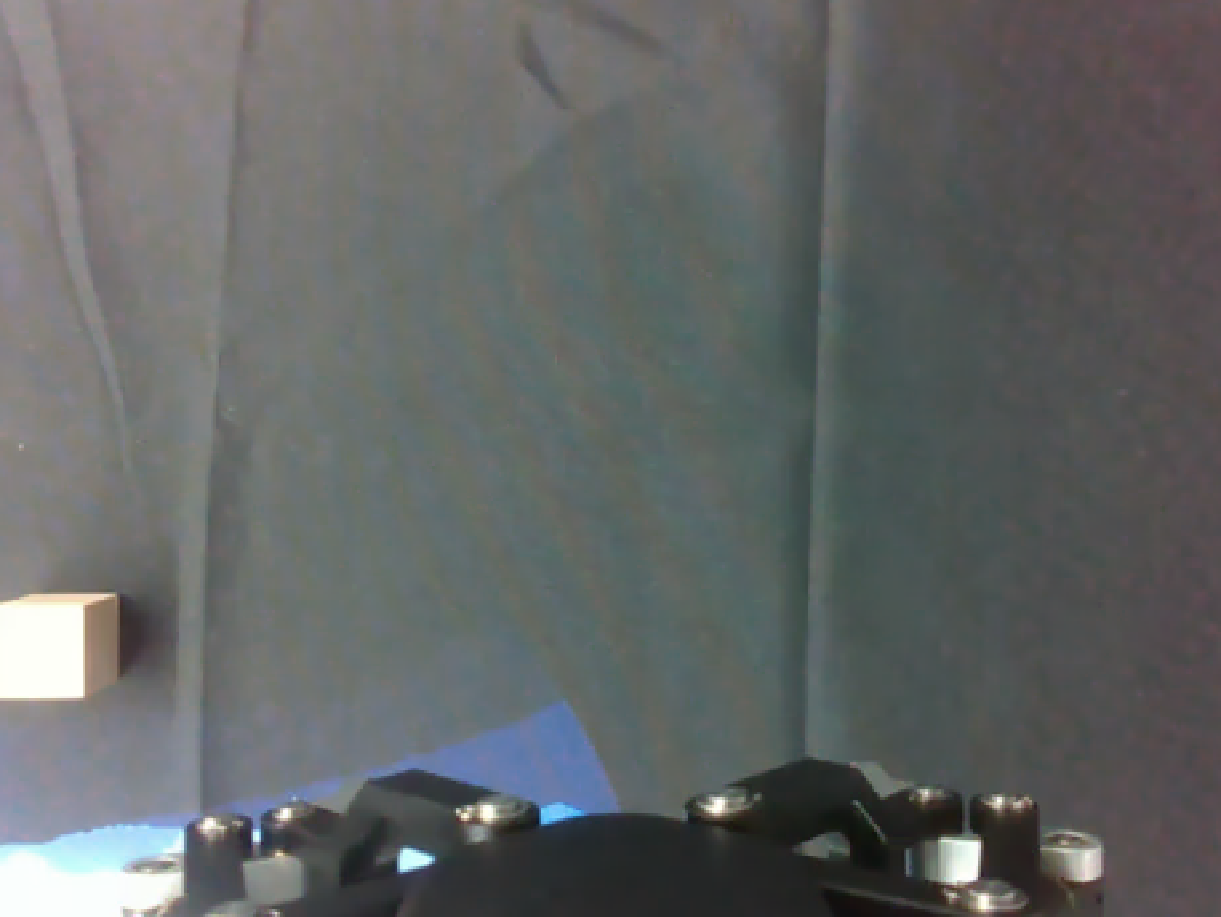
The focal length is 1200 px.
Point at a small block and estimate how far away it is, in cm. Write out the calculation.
Pixel: (49, 646)
Edges: (53, 595), (53, 699)
Size in pixels = 699 - 595 = 104 px
Actual size ≈ 3.3 cm
Depth = focal length · actual size / size in pixels = 1200 · 3.3 / 104 = 38.1 cm
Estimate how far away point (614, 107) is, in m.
0.412
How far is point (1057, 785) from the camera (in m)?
0.415
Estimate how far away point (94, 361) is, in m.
0.408
